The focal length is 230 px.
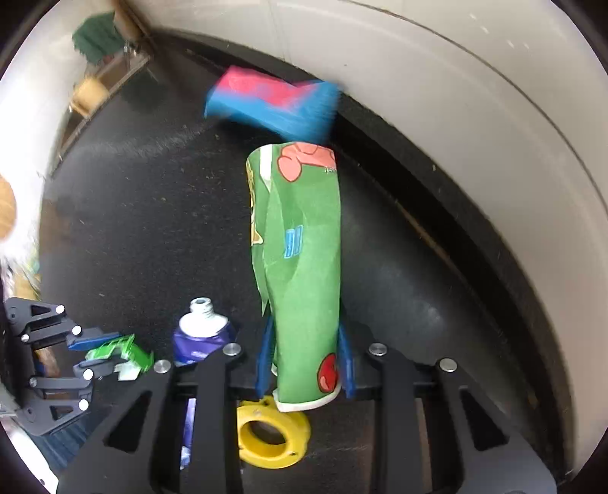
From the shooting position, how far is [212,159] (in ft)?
0.651

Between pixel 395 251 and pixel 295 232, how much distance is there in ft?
0.314

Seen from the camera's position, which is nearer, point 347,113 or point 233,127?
point 347,113

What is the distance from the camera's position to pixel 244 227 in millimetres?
179

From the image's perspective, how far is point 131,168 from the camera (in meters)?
0.221

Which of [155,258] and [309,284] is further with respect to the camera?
[155,258]

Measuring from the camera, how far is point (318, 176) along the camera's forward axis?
0.324ft

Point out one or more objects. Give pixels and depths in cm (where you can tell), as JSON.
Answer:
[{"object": "white baseboard", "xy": [436, 114]}, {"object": "green snack bag", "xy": [300, 236], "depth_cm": 9.6}, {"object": "green shell", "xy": [125, 353], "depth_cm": 13.3}]

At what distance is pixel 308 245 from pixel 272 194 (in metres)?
0.026

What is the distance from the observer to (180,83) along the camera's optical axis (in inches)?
9.72

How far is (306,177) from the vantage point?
9.8cm

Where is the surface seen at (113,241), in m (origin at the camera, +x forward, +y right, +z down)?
(0.200, -0.220, -0.007)

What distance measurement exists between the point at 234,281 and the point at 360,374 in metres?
0.125

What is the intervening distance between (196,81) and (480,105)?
13.15 inches

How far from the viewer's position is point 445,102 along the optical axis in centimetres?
8.6

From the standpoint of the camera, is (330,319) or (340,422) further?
(340,422)

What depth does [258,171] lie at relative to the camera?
0.320ft

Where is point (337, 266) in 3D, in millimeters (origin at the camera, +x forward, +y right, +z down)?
(98, 13, 8)
